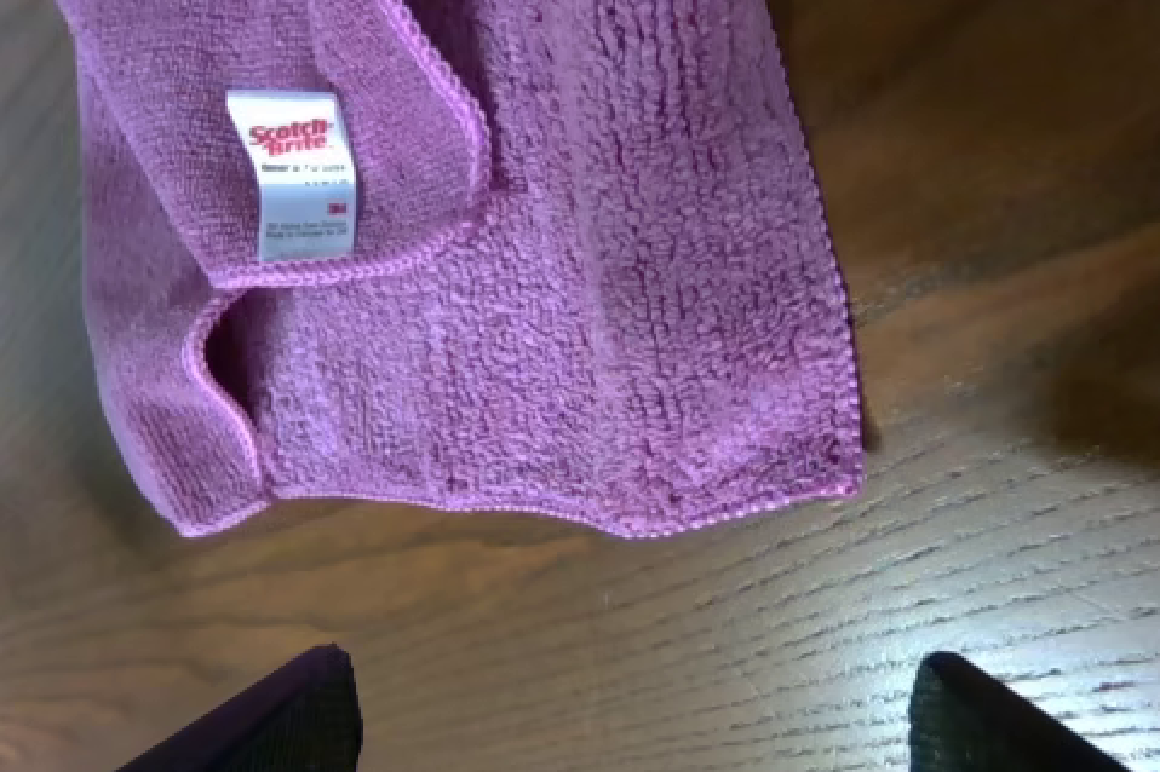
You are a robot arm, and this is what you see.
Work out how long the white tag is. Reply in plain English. The object referred to as the white tag is roughly 3.2 cm long.
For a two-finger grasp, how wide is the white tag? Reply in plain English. The real width of the white tag is roughly 2.1 cm.
